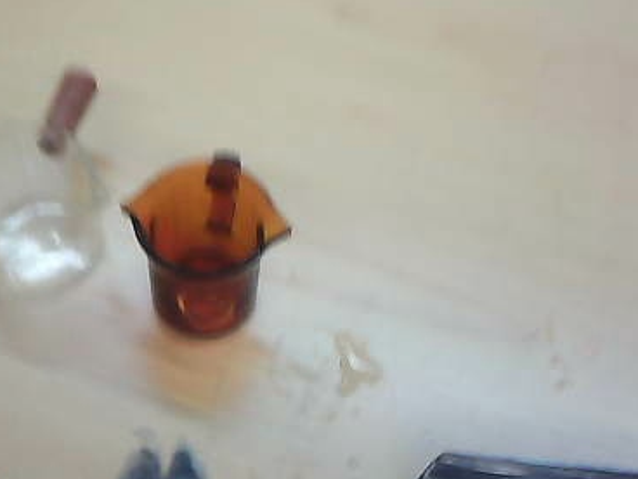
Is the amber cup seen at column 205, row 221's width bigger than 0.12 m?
No
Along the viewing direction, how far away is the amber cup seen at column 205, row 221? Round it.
0.36 m
